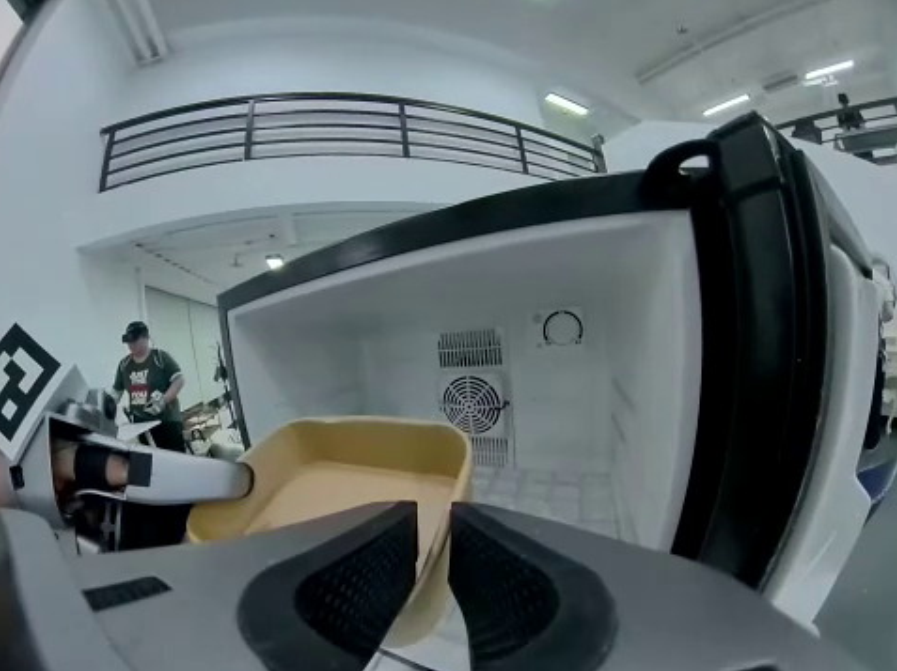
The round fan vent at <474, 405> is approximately 3 in in width.
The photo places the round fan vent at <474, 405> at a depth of 14 in.
